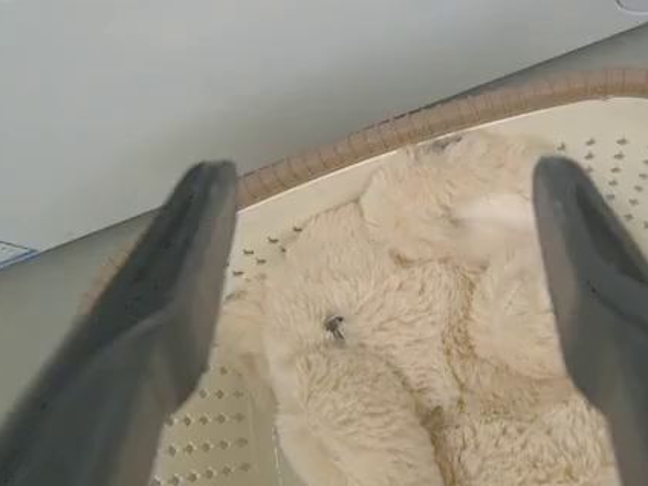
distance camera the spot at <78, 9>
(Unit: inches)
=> approximately 10.3 in
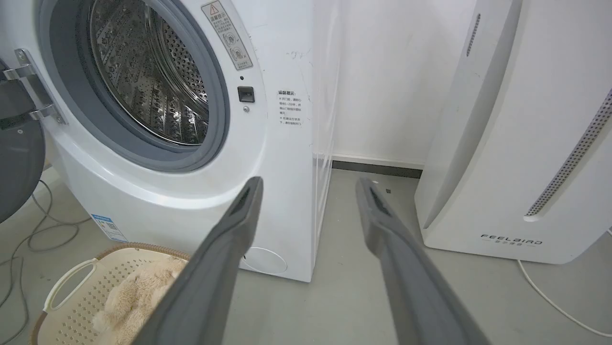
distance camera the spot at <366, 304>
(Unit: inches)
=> approximately 21.8 in
